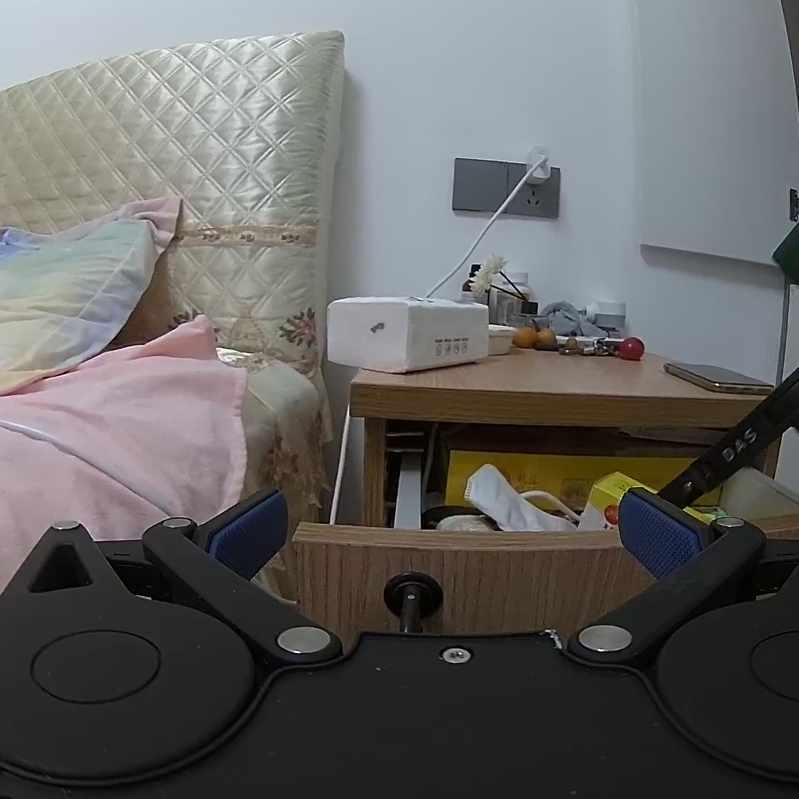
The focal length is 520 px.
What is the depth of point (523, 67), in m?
0.742
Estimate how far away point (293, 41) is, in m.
0.628
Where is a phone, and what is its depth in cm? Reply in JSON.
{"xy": [709, 377], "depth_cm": 41.6}
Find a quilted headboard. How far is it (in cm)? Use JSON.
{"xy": [223, 125], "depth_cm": 60.6}
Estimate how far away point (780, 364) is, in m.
0.836
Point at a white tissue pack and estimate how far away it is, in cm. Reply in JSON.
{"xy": [372, 334], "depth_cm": 40.3}
